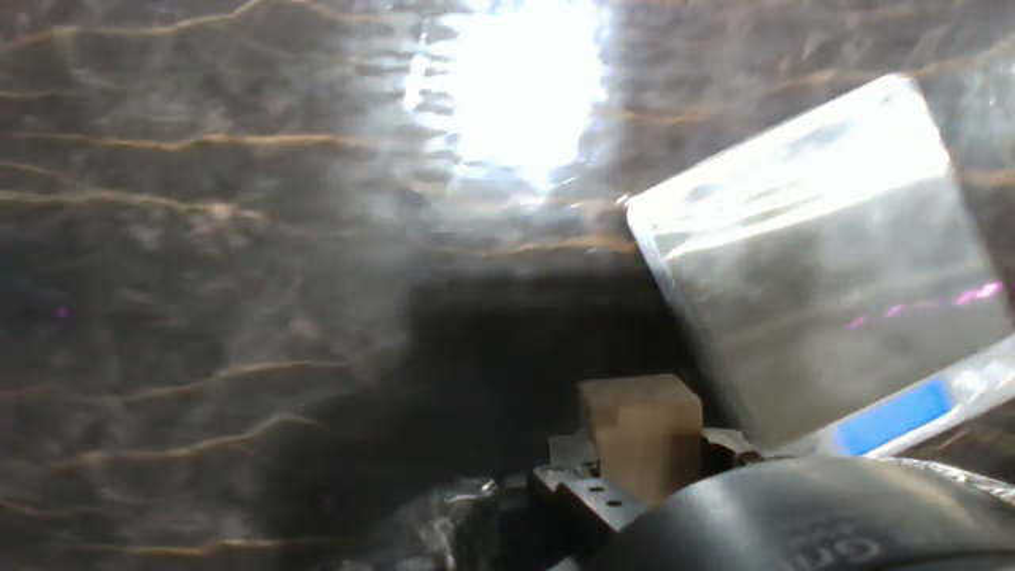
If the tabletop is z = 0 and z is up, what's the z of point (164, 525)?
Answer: Its height is 0.0 cm.
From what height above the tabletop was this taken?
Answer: The camera is at 25.6 cm.
